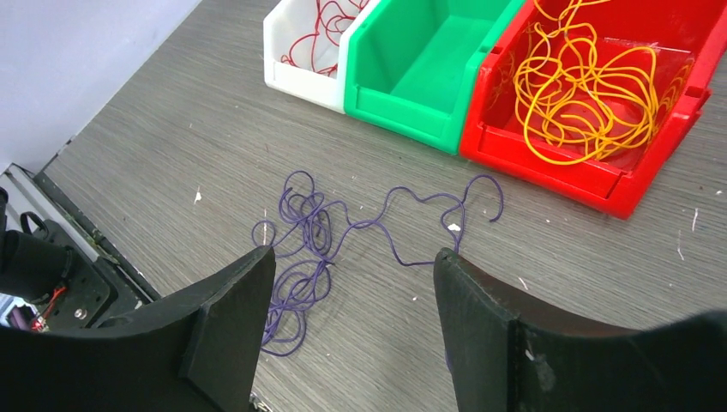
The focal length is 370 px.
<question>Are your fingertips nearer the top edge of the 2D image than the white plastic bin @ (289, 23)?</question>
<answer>no</answer>
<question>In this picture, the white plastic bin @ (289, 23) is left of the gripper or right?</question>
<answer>left</answer>
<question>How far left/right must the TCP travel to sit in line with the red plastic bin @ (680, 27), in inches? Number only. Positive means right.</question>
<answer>9.5</answer>
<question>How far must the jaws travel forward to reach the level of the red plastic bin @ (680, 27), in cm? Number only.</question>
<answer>19.5</answer>
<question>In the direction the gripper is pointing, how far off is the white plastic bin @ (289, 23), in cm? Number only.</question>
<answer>32.2</answer>
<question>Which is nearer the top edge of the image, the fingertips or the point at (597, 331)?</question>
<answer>the fingertips</answer>
